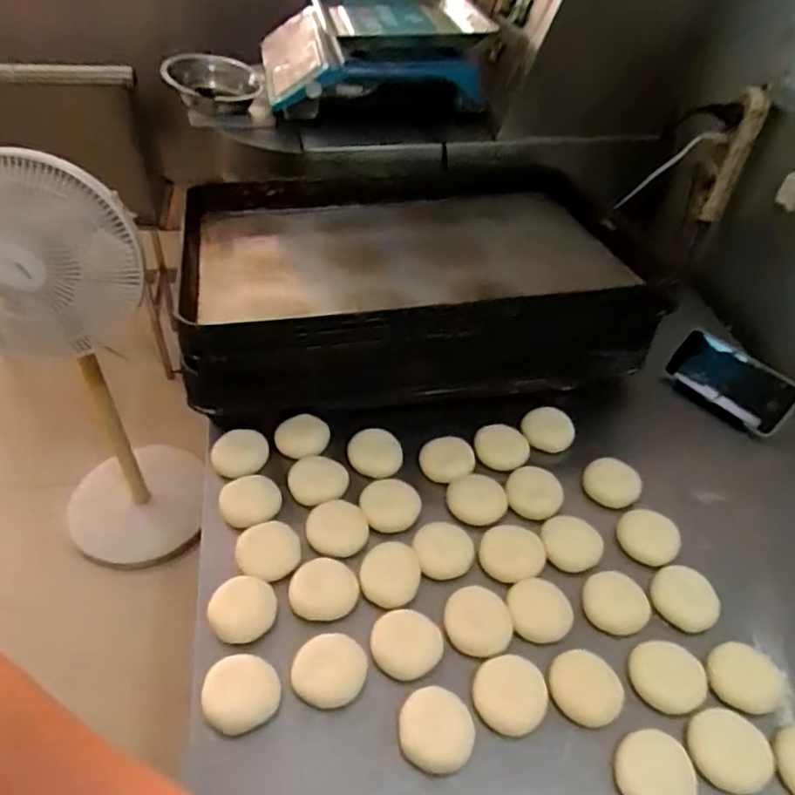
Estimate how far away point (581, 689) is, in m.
0.567
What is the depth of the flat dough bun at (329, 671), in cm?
56.9
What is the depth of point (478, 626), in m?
0.606
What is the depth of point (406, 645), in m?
0.580
